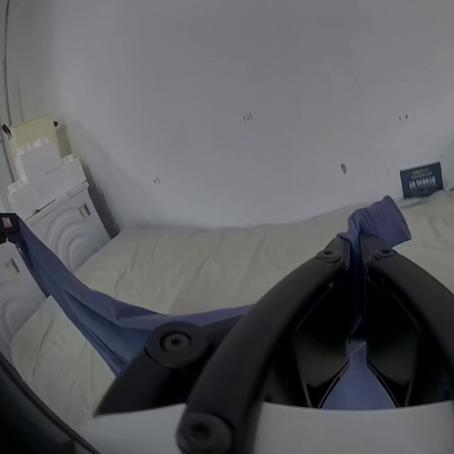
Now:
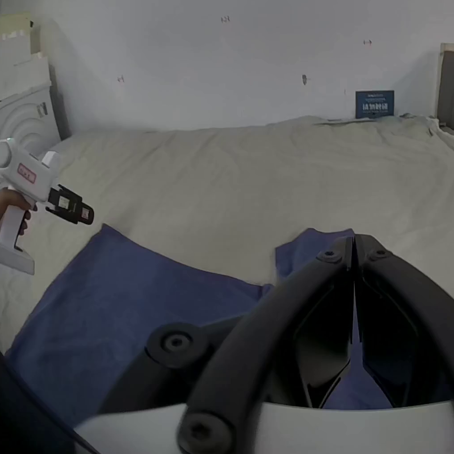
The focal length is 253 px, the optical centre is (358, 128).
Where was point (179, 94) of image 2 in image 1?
[217, 195]
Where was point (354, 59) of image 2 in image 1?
[391, 138]
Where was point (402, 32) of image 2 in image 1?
[437, 96]
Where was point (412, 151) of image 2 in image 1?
out of view
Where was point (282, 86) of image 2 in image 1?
[319, 178]
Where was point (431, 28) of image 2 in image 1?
out of view
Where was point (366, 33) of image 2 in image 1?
[398, 107]
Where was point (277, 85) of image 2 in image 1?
[313, 178]
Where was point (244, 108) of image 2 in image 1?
[284, 204]
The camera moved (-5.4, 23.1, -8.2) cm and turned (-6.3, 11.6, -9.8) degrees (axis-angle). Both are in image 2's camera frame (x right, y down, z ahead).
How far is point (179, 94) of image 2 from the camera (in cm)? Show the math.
Match in image 1: (217, 195)
Lens distortion: too large to triangulate
Depth by eye: about 97.4 cm
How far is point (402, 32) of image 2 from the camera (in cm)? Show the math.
Match in image 1: (437, 96)
Lens distortion: too large to triangulate
Depth by eye: about 104.7 cm
